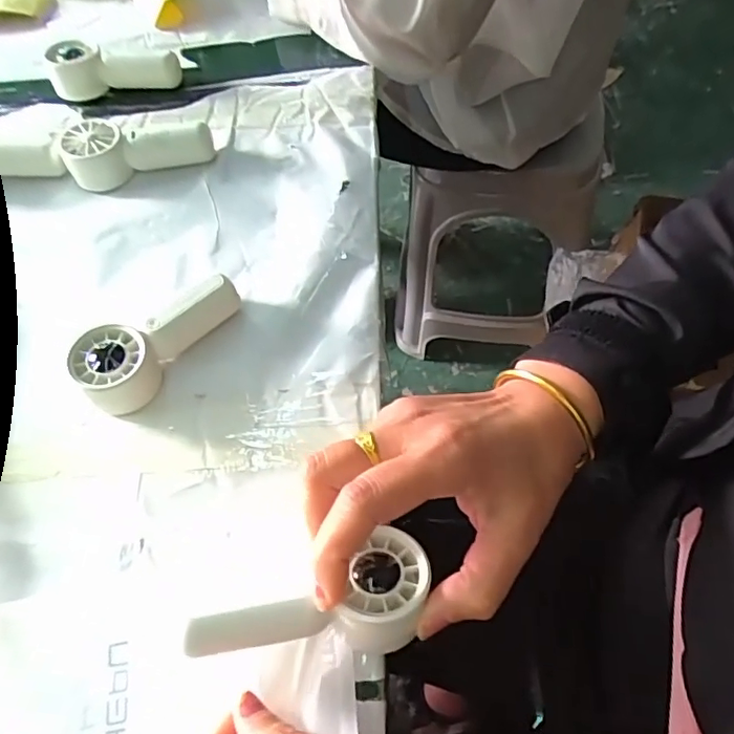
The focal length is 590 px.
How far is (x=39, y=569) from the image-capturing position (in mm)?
311

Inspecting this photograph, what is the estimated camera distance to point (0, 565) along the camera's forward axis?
1.027 feet

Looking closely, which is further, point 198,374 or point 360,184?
point 360,184

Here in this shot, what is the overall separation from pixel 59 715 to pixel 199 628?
10.2 cm

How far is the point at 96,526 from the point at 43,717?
0.090 m

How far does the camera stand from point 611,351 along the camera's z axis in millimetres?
299

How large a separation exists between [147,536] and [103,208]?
0.263 metres

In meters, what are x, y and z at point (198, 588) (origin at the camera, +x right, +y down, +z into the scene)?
(-0.086, 0.113, 0.299)

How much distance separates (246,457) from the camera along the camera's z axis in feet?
1.119

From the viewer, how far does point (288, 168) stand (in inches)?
18.17

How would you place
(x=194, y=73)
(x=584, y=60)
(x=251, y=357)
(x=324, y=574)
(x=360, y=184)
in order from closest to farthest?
(x=324, y=574)
(x=251, y=357)
(x=360, y=184)
(x=194, y=73)
(x=584, y=60)

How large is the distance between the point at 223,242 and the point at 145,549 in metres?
0.219

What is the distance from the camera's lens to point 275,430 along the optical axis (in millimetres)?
348

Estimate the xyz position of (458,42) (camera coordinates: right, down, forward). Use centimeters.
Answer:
(8.5, -30.0, 54.3)

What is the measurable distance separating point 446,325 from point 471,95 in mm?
487

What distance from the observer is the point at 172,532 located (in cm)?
31.9

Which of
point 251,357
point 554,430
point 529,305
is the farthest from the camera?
point 529,305

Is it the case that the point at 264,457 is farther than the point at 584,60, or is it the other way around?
the point at 584,60

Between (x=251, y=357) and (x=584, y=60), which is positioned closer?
(x=251, y=357)

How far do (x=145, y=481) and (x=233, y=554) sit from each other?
71 mm

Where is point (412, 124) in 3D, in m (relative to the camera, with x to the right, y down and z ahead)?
(0.058, -0.308, 0.746)

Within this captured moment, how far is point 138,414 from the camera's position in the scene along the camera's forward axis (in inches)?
14.06

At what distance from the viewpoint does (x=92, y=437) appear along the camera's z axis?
0.353m
